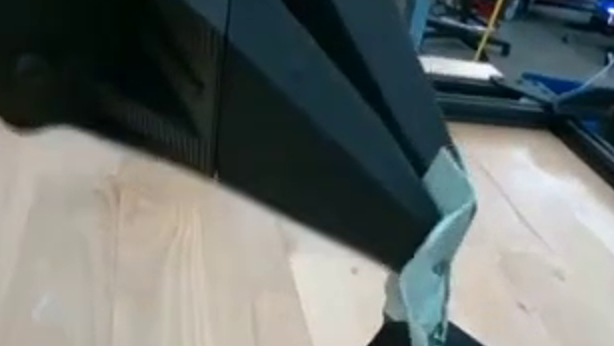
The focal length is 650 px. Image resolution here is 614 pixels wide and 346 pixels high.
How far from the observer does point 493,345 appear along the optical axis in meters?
0.332

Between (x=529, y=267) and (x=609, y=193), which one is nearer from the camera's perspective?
(x=529, y=267)

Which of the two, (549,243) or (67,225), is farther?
(549,243)

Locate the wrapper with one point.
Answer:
(449,191)

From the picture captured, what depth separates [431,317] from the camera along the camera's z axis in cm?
8.3

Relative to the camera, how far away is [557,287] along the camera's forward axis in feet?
1.280

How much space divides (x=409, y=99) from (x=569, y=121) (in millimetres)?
579

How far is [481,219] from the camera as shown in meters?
0.449

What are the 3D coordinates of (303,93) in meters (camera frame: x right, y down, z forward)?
(0.000, -0.009, 0.077)

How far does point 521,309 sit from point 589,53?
3.615 metres

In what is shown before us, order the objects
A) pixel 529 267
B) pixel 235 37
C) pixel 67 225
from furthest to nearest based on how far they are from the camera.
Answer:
pixel 529 267 → pixel 67 225 → pixel 235 37

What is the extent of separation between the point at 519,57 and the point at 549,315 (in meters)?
3.084

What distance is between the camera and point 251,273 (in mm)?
355

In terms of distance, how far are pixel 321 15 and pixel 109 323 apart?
253 millimetres

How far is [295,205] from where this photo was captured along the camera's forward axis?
0.086 m

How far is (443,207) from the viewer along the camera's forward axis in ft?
0.253

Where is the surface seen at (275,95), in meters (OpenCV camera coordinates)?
(-0.004, -0.009, 0.078)

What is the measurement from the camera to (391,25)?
8.7 cm
